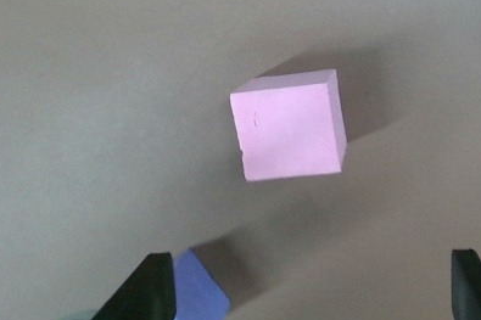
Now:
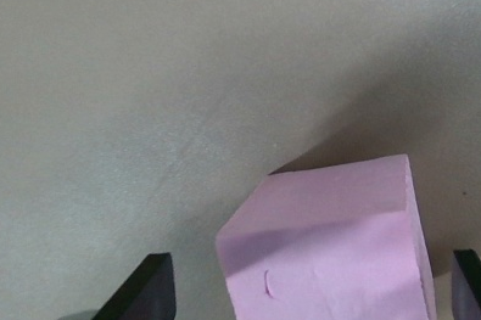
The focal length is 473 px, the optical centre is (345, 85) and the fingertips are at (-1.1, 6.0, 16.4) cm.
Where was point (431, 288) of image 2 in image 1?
[341, 129]
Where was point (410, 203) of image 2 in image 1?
[331, 83]
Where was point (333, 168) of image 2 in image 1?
[292, 74]
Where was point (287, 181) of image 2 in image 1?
[267, 80]
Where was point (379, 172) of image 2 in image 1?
[317, 76]
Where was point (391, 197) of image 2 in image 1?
[321, 79]
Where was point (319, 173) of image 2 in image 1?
[285, 78]
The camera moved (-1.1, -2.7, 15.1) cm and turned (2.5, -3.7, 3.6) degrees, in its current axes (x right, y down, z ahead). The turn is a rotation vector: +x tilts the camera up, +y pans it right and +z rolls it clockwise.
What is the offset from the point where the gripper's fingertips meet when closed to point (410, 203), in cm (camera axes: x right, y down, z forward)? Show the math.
In image 1: (331, 83)
Lens distortion: small
With the camera's turn undone = (331, 83) rotated by (-2.5, 3.7, -3.6) degrees = (362, 104)
Shift in y = 104 - 203 = -99 px
Pixels from centre = 104 - 85 = 19 px
Depth = (focal length * move down - pixels from centre * move ahead) / shift = (473 * (-2.7) - 19 * 15.1) / (-99) = (-1277.1 - 286.9) / (-99) = -1564 / (-99) = 15.8 cm
Right of the camera = (x - centre x) * depth / focal length = (410 - 345) * 15.8 / 473 = 2.2 cm
Down from the camera = (y - centre y) * depth / focal length = (203 - 85) * 15.8 / 473 = 3.9 cm
Offset = (right, down, depth) - fingertips = (2.2, 3.9, 15.8) - (-1.1, 6.0, 16.4) = (3.3, -2.1, -0.6) cm
Would closing now pinch that exact spot? no
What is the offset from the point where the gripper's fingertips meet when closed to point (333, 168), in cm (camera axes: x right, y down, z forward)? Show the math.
In image 1: (292, 74)
Lens distortion: small
With the camera's turn undone = (292, 74) rotated by (-2.5, 3.7, -3.6) degrees = (323, 97)
Shift in y = 97 - 168 = -71 px
Pixels from centre = 97 - 85 = 12 px
Depth = (focal length * move down - pixels from centre * move ahead) / shift = (473 * (-2.7) - 12 * 15.1) / (-71) = (-1277.1 - 181.2) / (-71) = -1458.3 / (-71) = 20.5 cm
Right of the camera = (x - centre x) * depth / focal length = (333 - 345) * 20.5 / 473 = -0.5 cm
Down from the camera = (y - centre y) * depth / focal length = (168 - 85) * 20.5 / 473 = 3.6 cm
Offset = (right, down, depth) - fingertips = (-0.5, 3.6, 20.5) - (-1.1, 6.0, 16.4) = (0.6, -2.4, 4.1) cm
Would closing now pinch that exact spot? no
